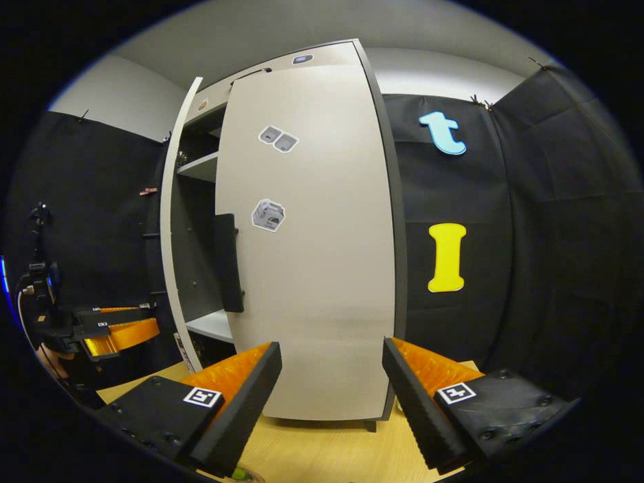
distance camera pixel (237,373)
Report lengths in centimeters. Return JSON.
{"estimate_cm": 9.2}
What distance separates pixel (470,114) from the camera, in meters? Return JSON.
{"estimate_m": 0.747}
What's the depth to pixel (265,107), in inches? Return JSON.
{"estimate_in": 11.5}
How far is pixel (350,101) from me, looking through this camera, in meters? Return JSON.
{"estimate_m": 0.271}
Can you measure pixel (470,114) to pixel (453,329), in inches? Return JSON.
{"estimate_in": 47.5}
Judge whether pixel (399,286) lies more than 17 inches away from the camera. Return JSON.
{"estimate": false}
